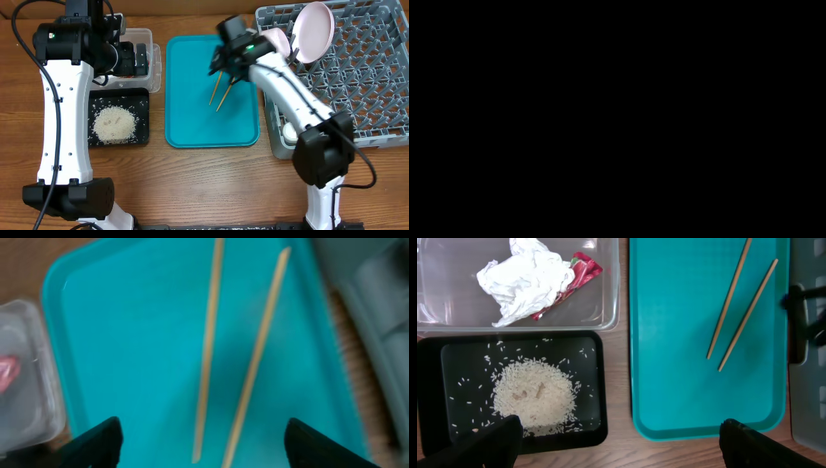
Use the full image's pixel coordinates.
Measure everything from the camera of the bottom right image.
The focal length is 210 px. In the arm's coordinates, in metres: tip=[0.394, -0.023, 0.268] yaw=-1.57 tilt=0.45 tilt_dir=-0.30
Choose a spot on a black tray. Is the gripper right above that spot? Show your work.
Black tray: at (432, 366)
Going straight down, the gripper lands at: (599, 368)
Offset right in the picture ≈ -0.258 m
Offset up in the picture ≈ 0.004 m
Picture right, in the arm's axes = (cos(yaw), sin(yaw)) = (cos(-1.57), sin(-1.57)) = (0.001, -1.000)
Picture up, in the arm's axes = (-sin(yaw), cos(yaw)) = (1.000, 0.001)
Move = offset right × picture right + offset up × picture up = -0.258 × (0.001, -1.000) + 0.004 × (1.000, 0.001) = (0.004, 0.258) m
Target = tip + move = (0.394, -0.023) + (0.004, 0.258) = (0.398, 0.235) m
Length of the move = √(0.004² + 0.258²) = 0.258 m
Lined up (within 0.02 m)? 0.258 ≥ 0.02, so no
